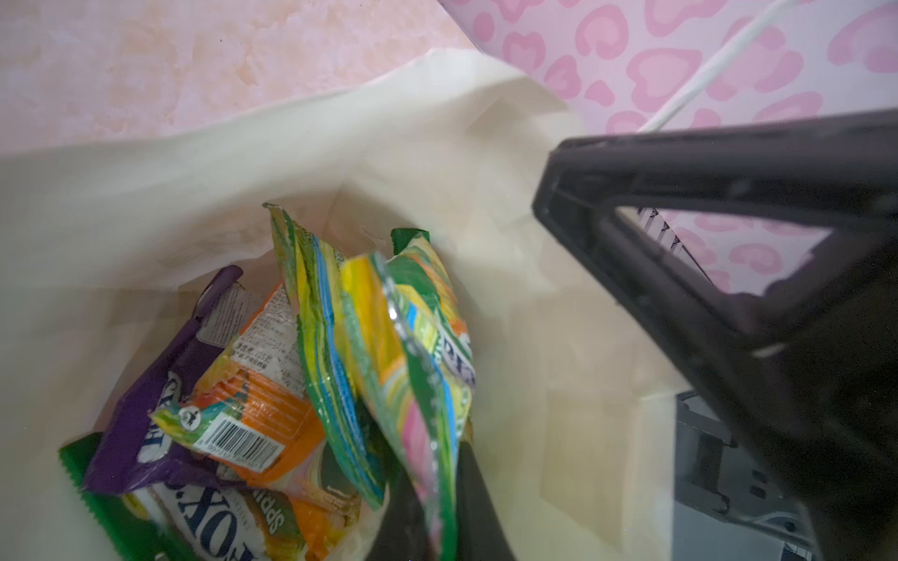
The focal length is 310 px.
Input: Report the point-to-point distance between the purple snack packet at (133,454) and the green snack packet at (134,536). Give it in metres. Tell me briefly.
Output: Somewhere around 0.033m.
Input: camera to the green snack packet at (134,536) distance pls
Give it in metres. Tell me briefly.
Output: The green snack packet at (134,536) sits about 0.142m away.
